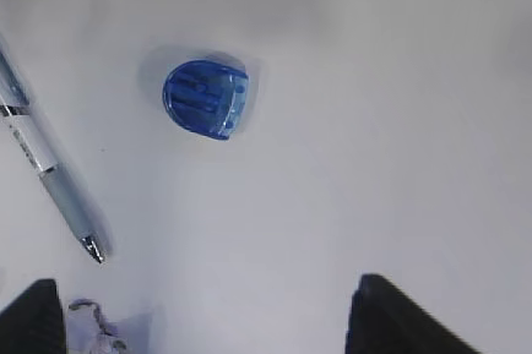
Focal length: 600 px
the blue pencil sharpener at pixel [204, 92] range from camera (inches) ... 11.7
